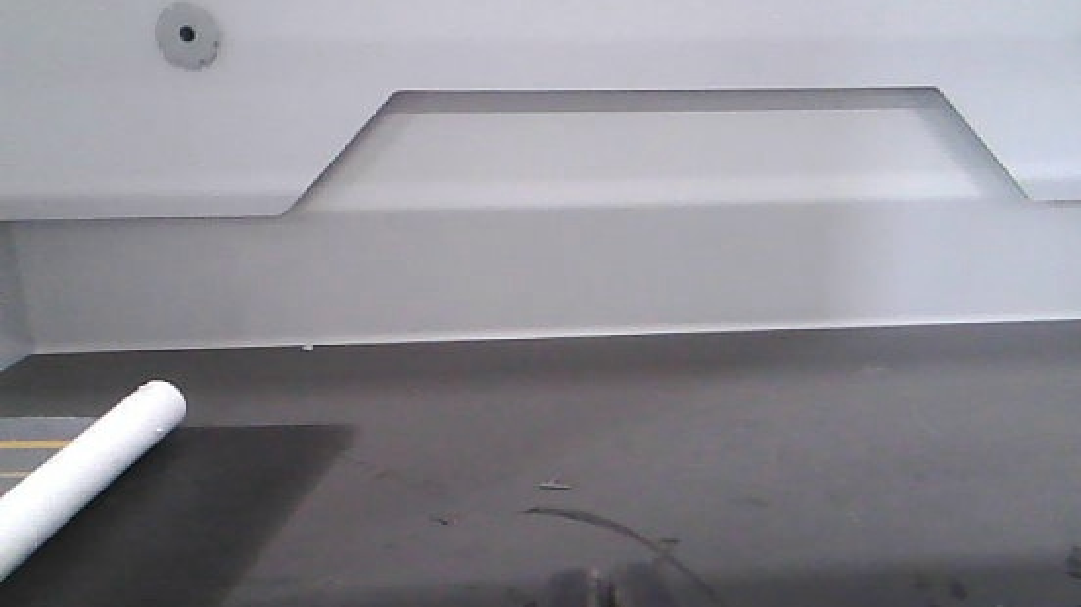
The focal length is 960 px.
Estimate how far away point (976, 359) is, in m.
0.899
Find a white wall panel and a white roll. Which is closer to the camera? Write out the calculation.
White wall panel: at (627, 157), depth ≈ 94.3 cm
White roll: at (91, 470), depth ≈ 59.3 cm
Compare the depths: 59.3 < 94.3
Closer: white roll
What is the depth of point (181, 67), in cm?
86.6
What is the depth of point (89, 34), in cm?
84.8
